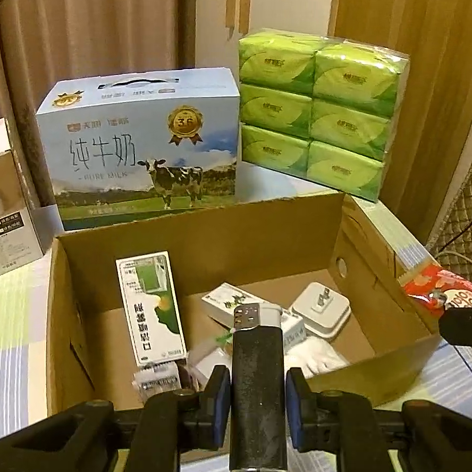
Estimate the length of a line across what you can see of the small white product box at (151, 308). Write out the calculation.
True size ~ 5.3 cm
Edges: (126, 314), (176, 303)
Size in pixels = sqrt((176 - 126)**2 + (314 - 303)**2) = 51 px
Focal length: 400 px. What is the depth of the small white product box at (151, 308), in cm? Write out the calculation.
Distance = focal length * true size / size in pixels = 400 * 5.3 / 51 = 41.6 cm
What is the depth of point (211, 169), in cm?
53.3
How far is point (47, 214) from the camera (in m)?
0.576
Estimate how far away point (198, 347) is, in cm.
43.3
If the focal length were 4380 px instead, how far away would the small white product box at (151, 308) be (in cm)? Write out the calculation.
Distance = focal length * true size / size in pixels = 4380 * 5.3 / 51 = 455.2 cm
